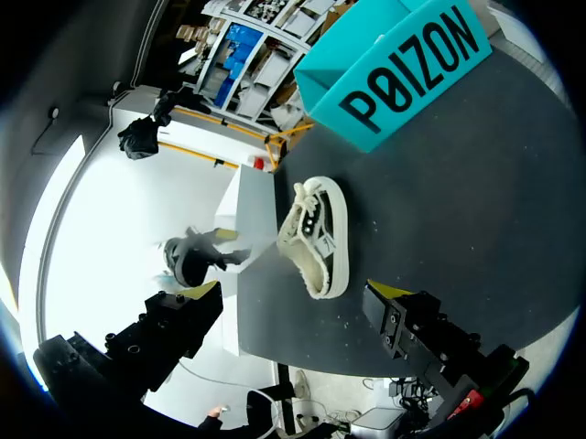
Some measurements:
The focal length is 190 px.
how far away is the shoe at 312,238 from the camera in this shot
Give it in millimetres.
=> around 335 mm
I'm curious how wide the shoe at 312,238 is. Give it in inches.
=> around 5.4 in
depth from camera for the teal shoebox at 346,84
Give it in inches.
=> around 9.1 in
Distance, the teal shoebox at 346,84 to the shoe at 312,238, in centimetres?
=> around 26.1 cm
